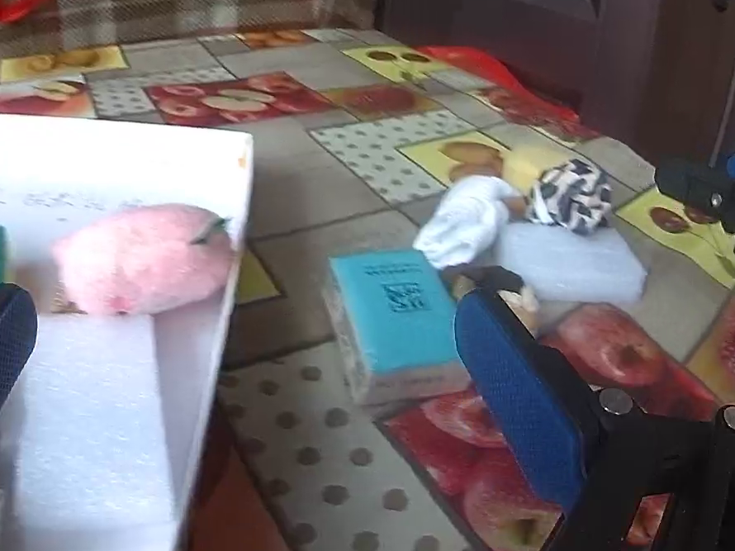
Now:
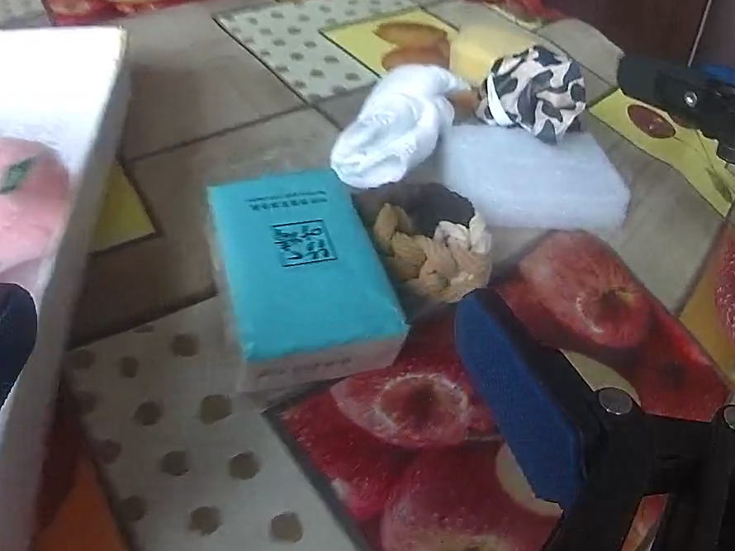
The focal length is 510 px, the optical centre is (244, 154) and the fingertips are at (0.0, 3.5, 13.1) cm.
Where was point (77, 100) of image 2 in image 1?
[209, 187]
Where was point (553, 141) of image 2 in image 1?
[585, 233]
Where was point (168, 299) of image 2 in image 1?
[296, 341]
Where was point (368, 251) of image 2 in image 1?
[451, 307]
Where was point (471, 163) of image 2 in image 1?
[522, 251]
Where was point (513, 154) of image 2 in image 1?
[554, 244]
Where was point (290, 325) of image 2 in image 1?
[401, 350]
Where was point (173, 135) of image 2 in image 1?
[284, 224]
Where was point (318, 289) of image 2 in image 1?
[419, 328]
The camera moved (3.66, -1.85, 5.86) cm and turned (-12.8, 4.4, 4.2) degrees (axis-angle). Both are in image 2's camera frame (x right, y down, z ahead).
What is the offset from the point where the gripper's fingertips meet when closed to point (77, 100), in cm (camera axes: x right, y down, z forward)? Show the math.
In image 1: (209, 187)
Lens distortion: small
Corrected for the turn = (209, 187) rotated by (12.8, -4.4, -4.2) degrees = (167, 76)
Shift in x = 167 - 77 = 90 px
Pixels from centre = 167 - 244 = -77 px
Depth = (focal length · move right - pixels from centre · move ahead) / shift = (510 · 3.66 - (-77) · 5.86) / 90 = (1866.6 - (-451.22)) / 90 = 2317.82 / 90 = 25.8 cm
Right of the camera ≈ -8.8 cm
Down from the camera ≈ -2.9 cm
From the fingertips = (right, down, depth) - fingertips = (-8.8, -2.9, 25.8) - (0.0, 3.5, 13.1) = (-8.8, -6.4, 12.7) cm
Would closing now pinch that exact spot? no
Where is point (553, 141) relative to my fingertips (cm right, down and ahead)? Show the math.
In image 1: (585, 233)
Lens distortion: too large to triangulate
Depth by eye ≈ 20.4 cm
Right of the camera ≈ 14.3 cm
Down from the camera ≈ -0.6 cm
From the fingertips = (right, down, depth) - fingertips = (14.3, -0.6, 20.4) - (0.0, 3.5, 13.1) = (14.3, -4.1, 7.3) cm
Would closing now pinch that exact spot? no
